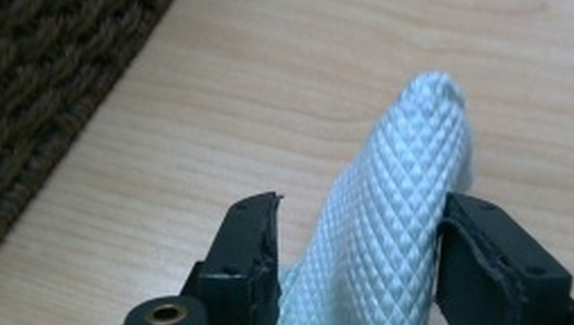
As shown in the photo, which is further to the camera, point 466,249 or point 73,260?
point 73,260

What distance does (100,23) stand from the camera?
0.199 meters

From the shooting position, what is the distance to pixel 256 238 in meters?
0.085

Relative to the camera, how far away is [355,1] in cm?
23.8

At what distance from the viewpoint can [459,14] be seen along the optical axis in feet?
0.748

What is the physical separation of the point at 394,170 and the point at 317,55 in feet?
0.410

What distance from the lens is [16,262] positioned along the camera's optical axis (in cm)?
16.9

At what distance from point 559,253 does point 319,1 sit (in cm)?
15.5

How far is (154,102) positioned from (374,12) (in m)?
0.108

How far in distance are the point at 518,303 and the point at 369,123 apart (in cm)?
13.1

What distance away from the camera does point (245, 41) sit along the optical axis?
226mm

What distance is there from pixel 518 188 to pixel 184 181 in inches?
4.78

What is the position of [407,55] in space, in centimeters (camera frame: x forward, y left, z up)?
(21.4, -5.3, 4.6)

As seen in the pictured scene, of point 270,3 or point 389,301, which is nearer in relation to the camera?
point 389,301

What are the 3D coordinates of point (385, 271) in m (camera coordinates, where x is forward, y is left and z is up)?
(0.091, -0.019, -0.021)

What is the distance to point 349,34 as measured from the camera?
0.224 meters

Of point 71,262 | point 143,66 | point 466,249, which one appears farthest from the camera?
point 143,66

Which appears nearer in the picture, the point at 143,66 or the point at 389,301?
the point at 389,301

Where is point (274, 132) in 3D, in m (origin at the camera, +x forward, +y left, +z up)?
(0.194, 0.004, 0.012)

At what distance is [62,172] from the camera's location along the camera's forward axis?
0.190 metres

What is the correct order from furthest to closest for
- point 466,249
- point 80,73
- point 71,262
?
point 80,73 > point 71,262 > point 466,249

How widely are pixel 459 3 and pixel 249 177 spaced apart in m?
0.135

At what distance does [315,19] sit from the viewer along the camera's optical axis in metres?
0.232
